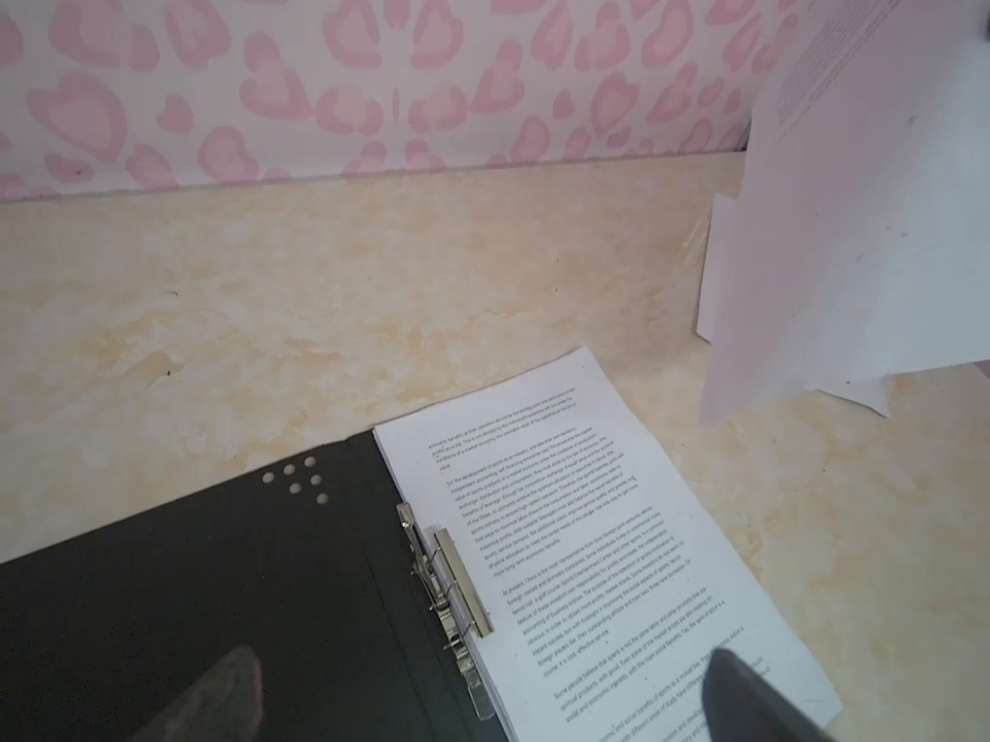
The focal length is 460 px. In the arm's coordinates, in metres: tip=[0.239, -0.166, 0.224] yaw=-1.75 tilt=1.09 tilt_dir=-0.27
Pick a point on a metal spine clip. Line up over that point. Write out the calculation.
Metal spine clip: pixel (458, 611)
Spot straight below the gripper: (413, 735)
Error right in the picture ≈ 0.024 m
Error up in the picture ≈ 0.061 m
Picture right, in the arm's axes = (cos(yaw), sin(yaw)) = (cos(-1.75), sin(-1.75)) = (-0.178, -0.984)
Picture up, in the arm's axes = (-sin(yaw), cos(yaw)) = (0.984, -0.178)
Move = error right × picture right + error up × picture up = 0.024 × (-0.178, -0.984) + 0.061 × (0.984, -0.178) = (0.056, -0.034) m
Target = tip + move = (0.239, -0.166) + (0.056, -0.034) = (0.295, -0.200) m
Length of the move = √(0.056² + (-0.034)²) = 0.066 m
Already lined up (within 0.02 m)? 0.066 ≥ 0.02, so no
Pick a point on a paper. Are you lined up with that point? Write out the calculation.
Paper: pixel (614, 585)
Spot straight below the gripper: (413, 735)
Error right in the picture ≈ 0.136 m
Error up in the picture ≈ 0.083 m
Picture right, in the arm's axes = (cos(yaw), sin(yaw)) = (cos(-1.75), sin(-1.75)) = (-0.178, -0.984)
Picture up, in the arm's axes = (-sin(yaw), cos(yaw)) = (0.984, -0.178)
Move = error right × picture right + error up × picture up = 0.136 × (-0.178, -0.984) + 0.083 × (0.984, -0.178) = (0.057, -0.149) m
Target = tip + move = (0.239, -0.166) + (0.057, -0.149) = (0.296, -0.315) m
Length of the move = √(0.057² + (-0.149)²) = 0.160 m
Lined up (within 0.02 m)? 0.160 ≥ 0.02, so no
